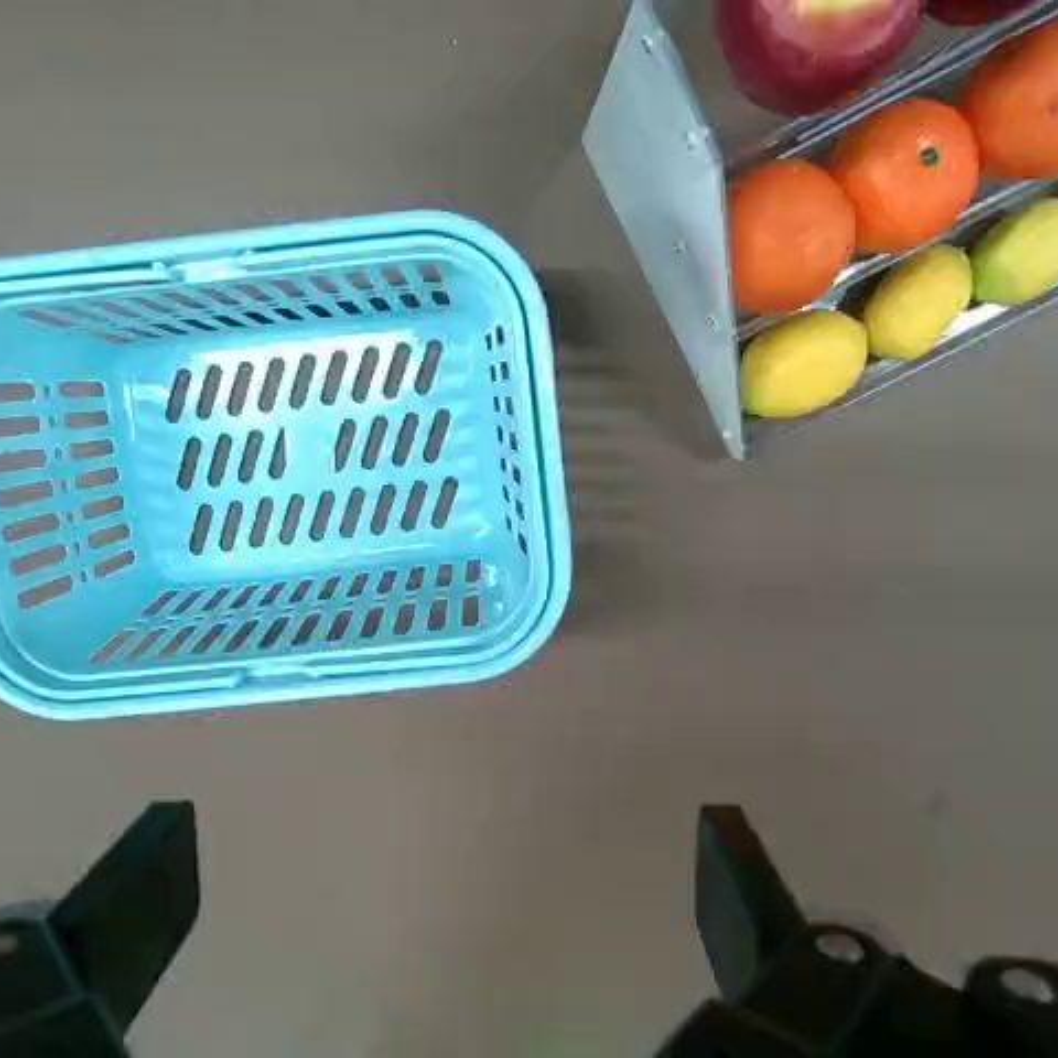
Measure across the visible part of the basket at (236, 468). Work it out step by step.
Actual size ~ 23.1 cm
Edges: (208, 237), (259, 702)
Size in pixels = sqrt((259 - 208)**2 + (702 - 237)**2) = 468 px
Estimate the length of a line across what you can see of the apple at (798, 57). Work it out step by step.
Actual size ~ 6.3 cm
Edges: (726, 57), (895, 57)
Size in pixels = 895 - 726 = 169 px
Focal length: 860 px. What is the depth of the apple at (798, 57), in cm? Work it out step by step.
Distance = focal length * actual size / size in pixels = 860 * 6.3 / 169 = 32.1 cm
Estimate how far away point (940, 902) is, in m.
0.651
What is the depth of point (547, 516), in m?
0.429
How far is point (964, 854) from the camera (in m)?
0.644
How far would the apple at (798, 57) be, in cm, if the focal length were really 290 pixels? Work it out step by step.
Distance = focal length * actual size / size in pixels = 290 * 6.3 / 169 = 10.8 cm
